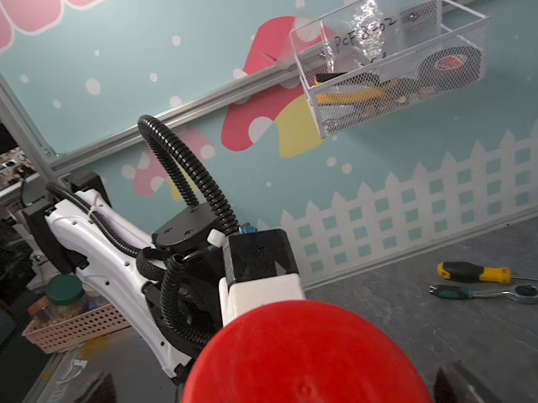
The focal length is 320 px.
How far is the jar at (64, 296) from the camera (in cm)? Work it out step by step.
Physical span ≈ 8.1 cm
Edge pixels: (49, 300), (84, 292)
Span in the image = √((84 − 49)² + (300 − 292)²) = 36 px
Distance = focal length × physical span ÷ span in the image = 320 × 8.1 ÷ 36 = 72.0 cm
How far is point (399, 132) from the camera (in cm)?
65.0
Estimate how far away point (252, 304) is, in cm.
12.4
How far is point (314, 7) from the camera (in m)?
0.553
